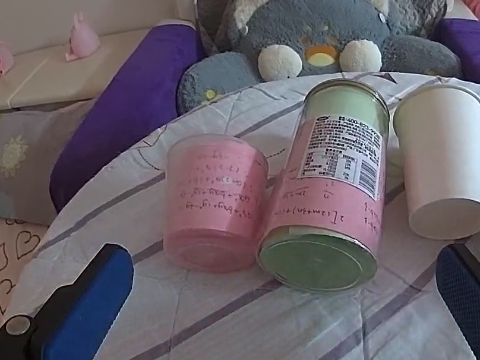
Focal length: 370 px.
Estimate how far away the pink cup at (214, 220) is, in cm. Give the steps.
Real span ≈ 8.4 cm
Edges: (213, 271), (218, 134)
Span in pixels = √((218 - 213)² + (271 - 134)²) = 137 px
Distance = focal length · real span / span in pixels = 370 · 8.4 / 137 = 22.7 cm
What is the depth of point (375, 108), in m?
0.243
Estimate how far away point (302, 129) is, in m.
0.230
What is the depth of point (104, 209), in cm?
26.0
